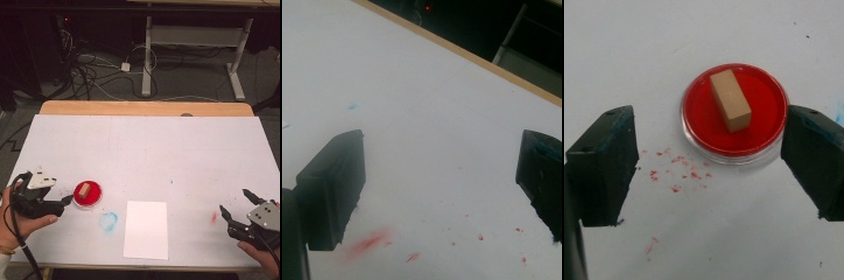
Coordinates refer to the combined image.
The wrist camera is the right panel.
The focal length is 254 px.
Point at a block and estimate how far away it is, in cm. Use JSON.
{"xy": [730, 102], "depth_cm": 15.9}
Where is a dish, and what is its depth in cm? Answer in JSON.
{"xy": [765, 98], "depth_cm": 18.6}
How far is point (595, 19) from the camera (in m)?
0.257
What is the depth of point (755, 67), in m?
0.194
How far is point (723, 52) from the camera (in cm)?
22.2
